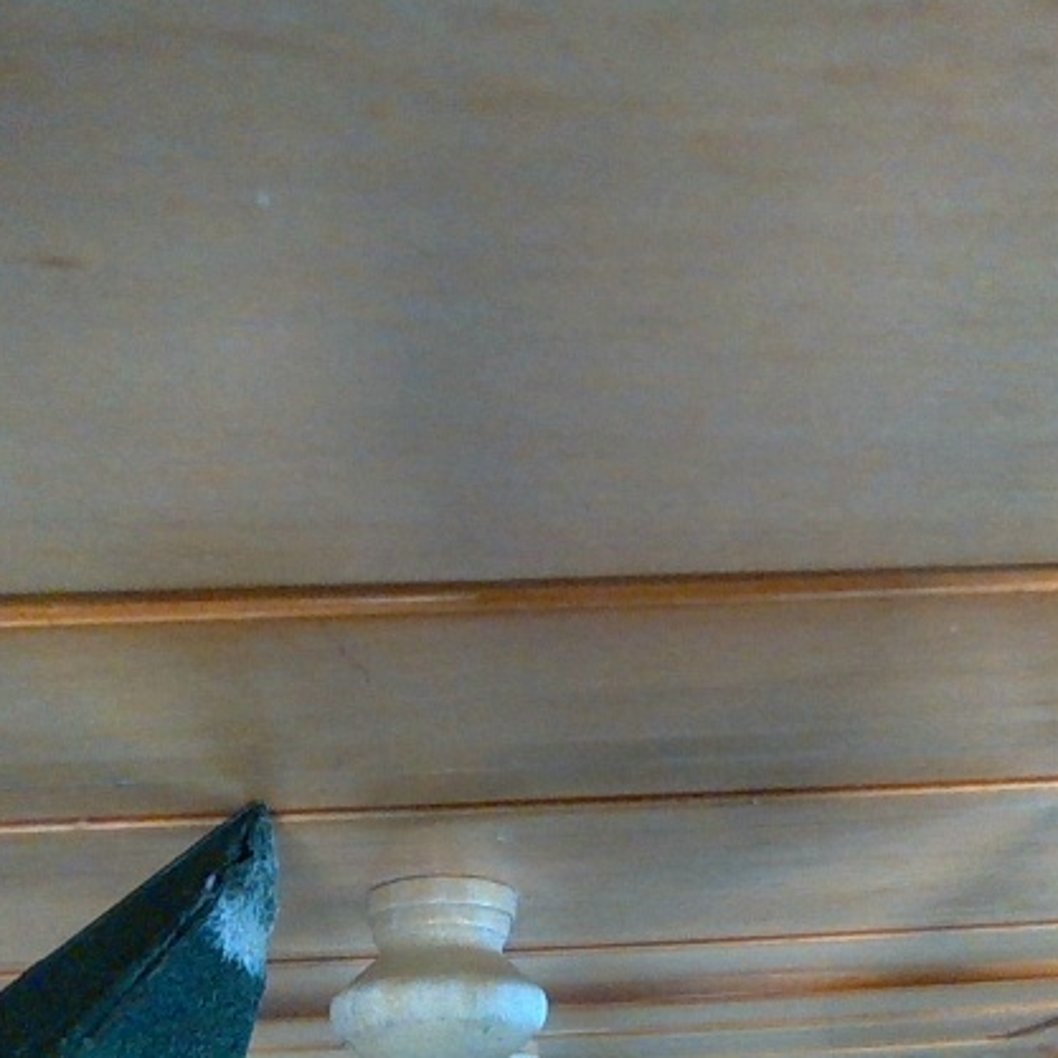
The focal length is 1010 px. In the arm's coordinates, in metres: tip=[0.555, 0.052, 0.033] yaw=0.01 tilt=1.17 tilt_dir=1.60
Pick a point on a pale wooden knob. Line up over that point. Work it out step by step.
Pale wooden knob: at (437, 1000)
Going straight down, the gripper lands at: (658, 820)
Error right in the picture ~ -0.023 m
Error up in the picture ~ -0.012 m
Picture right, in the arm's axes = (cos(yaw), sin(yaw)) = (cos(0.01), sin(0.01)) = (1.000, 0.010)
Picture up, in the arm's axes = (-sin(yaw), cos(yaw)) = (-0.010, 1.000)
Move = error right * picture right + error up * picture up = -0.023 * (1.000, 0.010) + (-0.012) * (-0.010, 1.000) = (-0.023, -0.012) m
Target = tip + move = (0.555, 0.052) + (-0.023, -0.012) = (0.532, 0.040) m
Distance to move = sqrt((-0.023)**2 + (-0.012)**2) = 0.026 m
Lined up before the move (within 0.02 m)? 0.026 >= 0.02, so no
